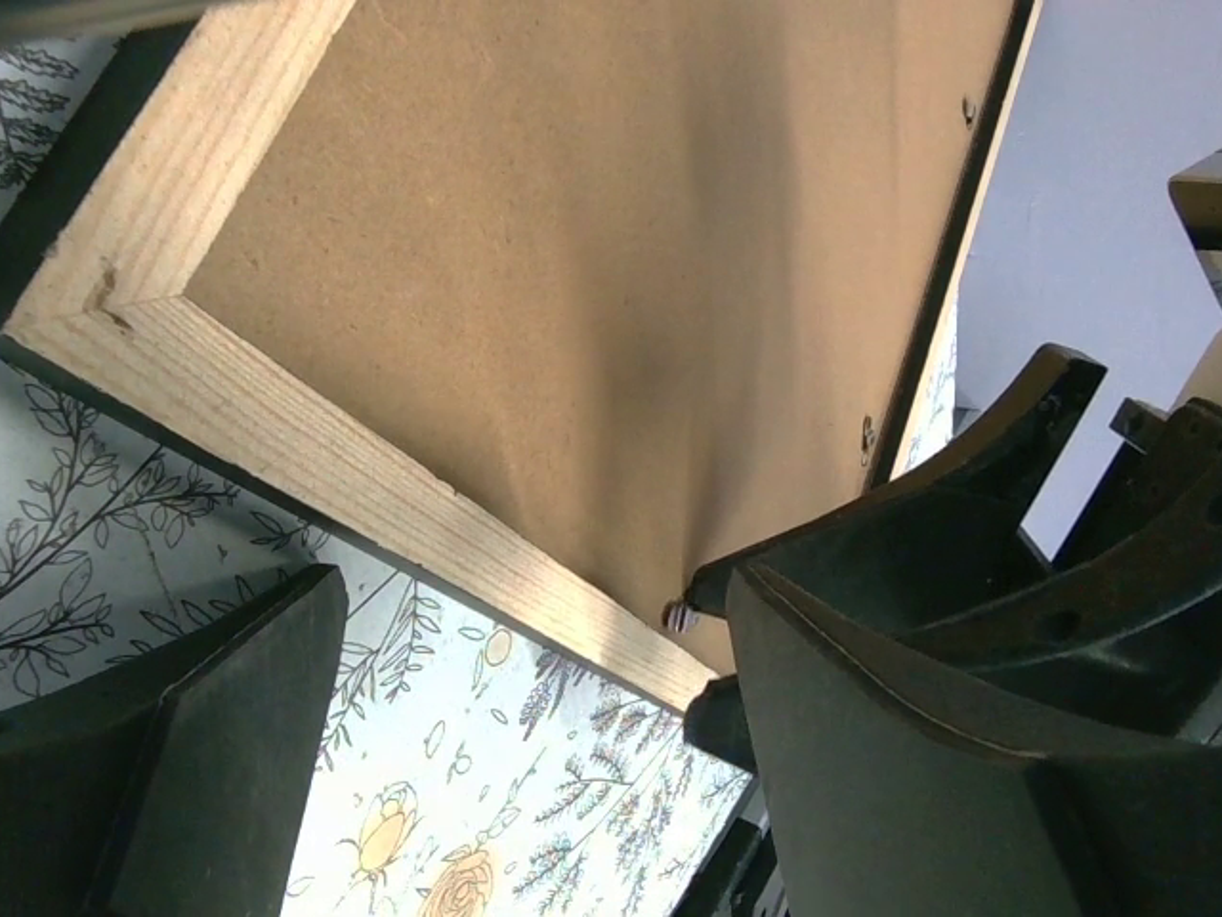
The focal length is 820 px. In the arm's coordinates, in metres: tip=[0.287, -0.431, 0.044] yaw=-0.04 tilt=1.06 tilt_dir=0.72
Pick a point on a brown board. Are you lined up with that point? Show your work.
Brown board: at (495, 256)
Going straight down, the gripper lands at: (475, 554)
Offset right in the picture ≈ 0.018 m
Offset up in the picture ≈ 0.056 m
Picture right, in the arm's axes = (cos(yaw), sin(yaw)) = (cos(-0.04), sin(-0.04)) = (0.999, -0.040)
Picture up, in the arm's axes = (-sin(yaw), cos(yaw)) = (0.040, 0.999)
Move = offset right * picture right + offset up * picture up = 0.018 * (0.999, -0.040) + 0.056 * (0.040, 0.999) = (0.020, 0.055) m
Goal = tip + move = (0.287, -0.431) + (0.020, 0.055) = (0.307, -0.376) m
Distance to move = sqrt(0.020^2 + 0.055^2) = 0.059 m
Lined up (within 0.02 m)? 0.059 >= 0.02, so no
